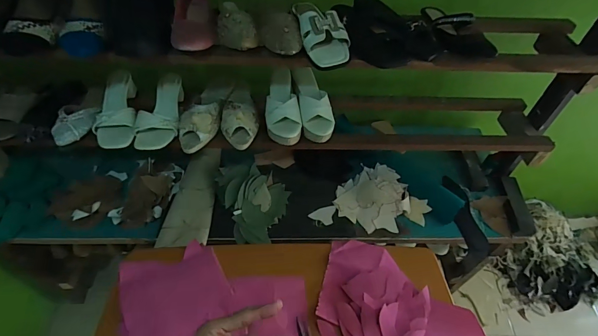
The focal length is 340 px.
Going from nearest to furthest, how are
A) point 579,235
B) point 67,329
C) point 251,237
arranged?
point 251,237 → point 67,329 → point 579,235

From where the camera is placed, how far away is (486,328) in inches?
53.53

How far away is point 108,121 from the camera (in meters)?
0.78

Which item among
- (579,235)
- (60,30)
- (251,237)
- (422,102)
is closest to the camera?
(60,30)

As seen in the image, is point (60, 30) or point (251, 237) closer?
point (60, 30)

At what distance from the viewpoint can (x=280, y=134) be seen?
791 mm

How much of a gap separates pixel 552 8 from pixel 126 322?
120.3cm

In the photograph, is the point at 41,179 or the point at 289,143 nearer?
the point at 289,143

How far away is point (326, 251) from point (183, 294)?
0.33 meters

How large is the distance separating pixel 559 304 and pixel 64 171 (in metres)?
1.88

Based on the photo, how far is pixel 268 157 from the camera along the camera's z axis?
1.11m

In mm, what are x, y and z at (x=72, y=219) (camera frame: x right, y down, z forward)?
(-590, 133, 893)

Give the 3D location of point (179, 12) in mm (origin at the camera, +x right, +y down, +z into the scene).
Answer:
(-241, -313, 691)

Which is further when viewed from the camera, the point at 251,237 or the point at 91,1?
the point at 251,237

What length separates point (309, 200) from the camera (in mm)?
1003

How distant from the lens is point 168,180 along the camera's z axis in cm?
98.6

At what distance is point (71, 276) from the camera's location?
1.23 metres

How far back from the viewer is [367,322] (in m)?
0.71

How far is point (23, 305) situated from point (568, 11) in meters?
1.76

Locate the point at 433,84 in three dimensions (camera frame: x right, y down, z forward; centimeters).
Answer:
(39.5, -24.5, 101.0)

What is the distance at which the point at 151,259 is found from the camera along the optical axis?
0.76 m

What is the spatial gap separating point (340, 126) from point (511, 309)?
1.05 metres

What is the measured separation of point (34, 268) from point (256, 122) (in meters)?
0.91
